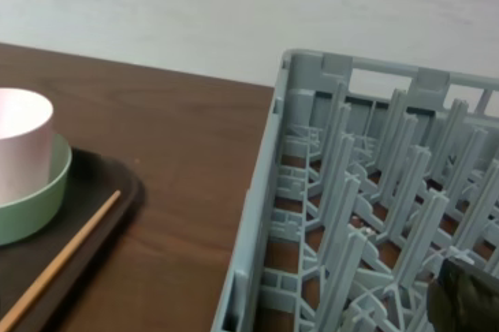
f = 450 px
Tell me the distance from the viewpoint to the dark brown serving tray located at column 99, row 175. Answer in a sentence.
The camera is 15.8 inches from the dark brown serving tray located at column 99, row 175.

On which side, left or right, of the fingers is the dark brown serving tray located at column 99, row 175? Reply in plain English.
Left for the dark brown serving tray located at column 99, row 175.

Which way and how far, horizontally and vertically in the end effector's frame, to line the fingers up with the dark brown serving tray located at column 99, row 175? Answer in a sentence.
In the end effector's frame, pointing the fingers straight at the dark brown serving tray located at column 99, row 175 calls for a shift of 3.9 inches to the left and 5.0 inches down.

